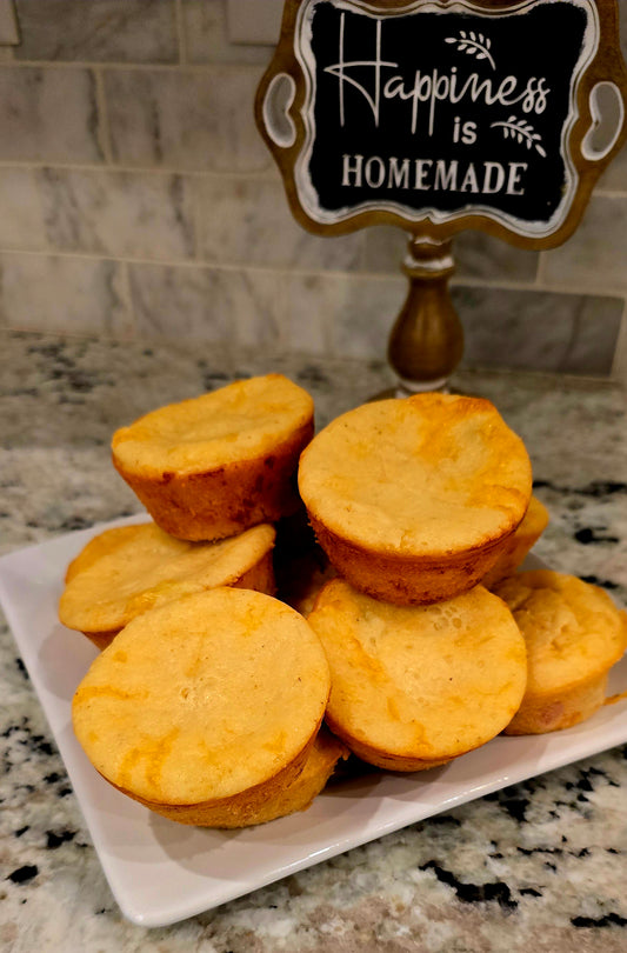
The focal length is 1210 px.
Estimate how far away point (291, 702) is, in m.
0.327
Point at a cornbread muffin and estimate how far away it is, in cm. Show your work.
Position in the image: (206, 706)
Endpoints: (93, 762), (321, 647)
Span in pixels = √((321 − 93)² + (762 − 647)²) = 255 px
True span ≈ 7.0 cm
Distance = focal length × true span / span in pixels = 1210 × 7.0 / 255 = 33.2 cm
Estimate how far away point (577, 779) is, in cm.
36.6
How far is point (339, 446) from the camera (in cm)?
37.1
